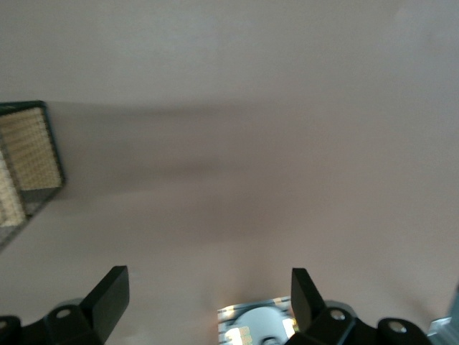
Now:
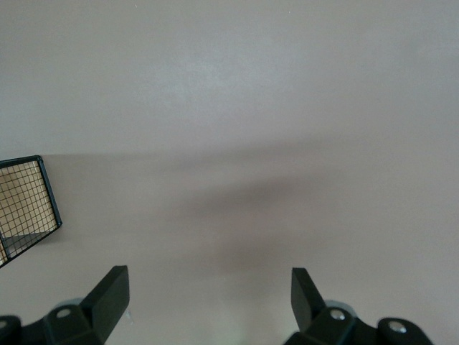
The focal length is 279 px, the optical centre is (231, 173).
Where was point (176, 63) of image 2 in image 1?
[211, 10]
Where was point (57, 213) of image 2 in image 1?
[63, 168]
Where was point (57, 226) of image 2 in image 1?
[64, 182]
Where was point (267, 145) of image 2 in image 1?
[292, 108]
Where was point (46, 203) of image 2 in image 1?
[52, 156]
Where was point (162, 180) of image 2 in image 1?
[184, 137]
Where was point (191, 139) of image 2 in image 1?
[218, 95]
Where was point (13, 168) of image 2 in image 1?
[19, 114]
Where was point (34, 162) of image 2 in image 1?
[38, 109]
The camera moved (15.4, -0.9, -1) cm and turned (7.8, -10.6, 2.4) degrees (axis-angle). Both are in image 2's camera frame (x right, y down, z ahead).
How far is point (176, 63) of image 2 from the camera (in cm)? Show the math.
Same point in image 1: (211, 10)
Lens distortion: small
Without the rotation = (211, 10) rotated by (-7.8, 10.6, -2.4) degrees = (257, 57)
Parallax in x = 257 - 176 = 81 px
Pixels from centre = 257 - 231 = 26 px
Depth = (focal length * move right - pixels from centre * move ahead) / parallax = (279 * 15.4 - 26 * (-1)) / 81 = (4296.6 - (-26)) / 81 = 4322.6 / 81 = 53.4 cm
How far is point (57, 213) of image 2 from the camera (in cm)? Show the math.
Same point in image 1: (63, 168)
Lens distortion: small
Without the rotation = (63, 168) rotated by (-7.8, 10.6, -2.4) degrees = (127, 211)
Parallax in x = 127 - 57 = 70 px
Pixels from centre = 127 - 231 = -104 px
Depth = (focal length * move right - pixels from centre * move ahead) / parallax = (279 * 15.4 - (-104) * (-1)) / 70 = (4296.6 - 104) / 70 = 4192.6 / 70 = 59.9 cm
